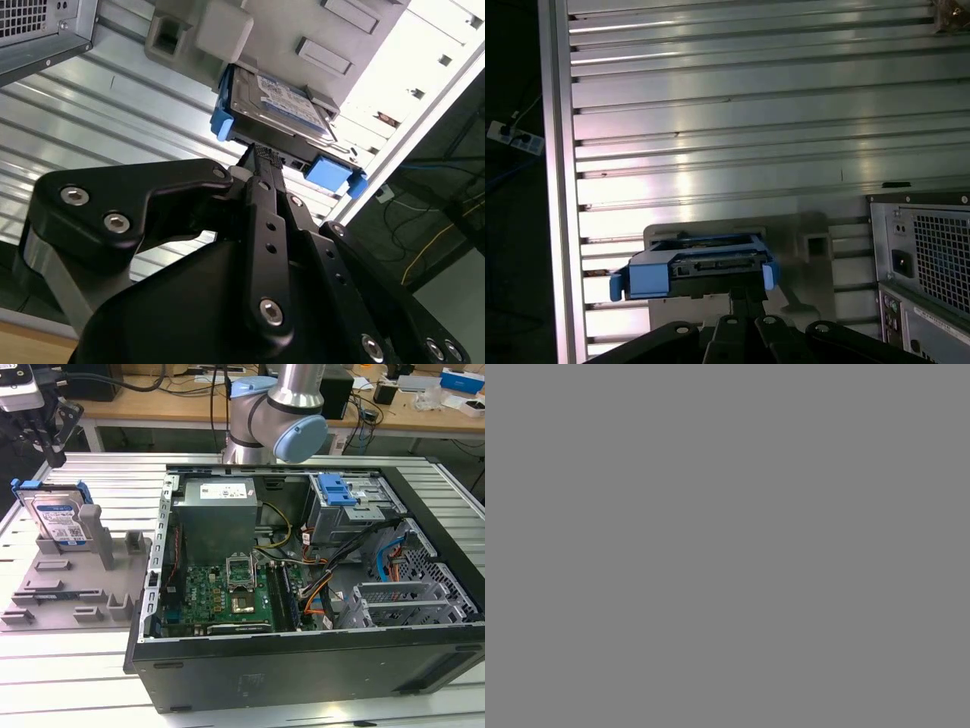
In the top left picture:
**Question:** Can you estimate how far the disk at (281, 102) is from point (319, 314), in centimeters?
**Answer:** Roughly 19.4 centimeters.

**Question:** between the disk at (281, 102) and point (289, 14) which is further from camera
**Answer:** Point (289, 14) is the more distant one.

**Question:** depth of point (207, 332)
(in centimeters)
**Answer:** Somewhere near 6.1 centimeters.

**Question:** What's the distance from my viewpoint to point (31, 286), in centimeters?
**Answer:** 7.7 centimeters from the camera.

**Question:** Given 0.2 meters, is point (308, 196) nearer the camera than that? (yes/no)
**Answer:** No.

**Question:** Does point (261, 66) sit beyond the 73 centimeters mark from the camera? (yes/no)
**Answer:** No.

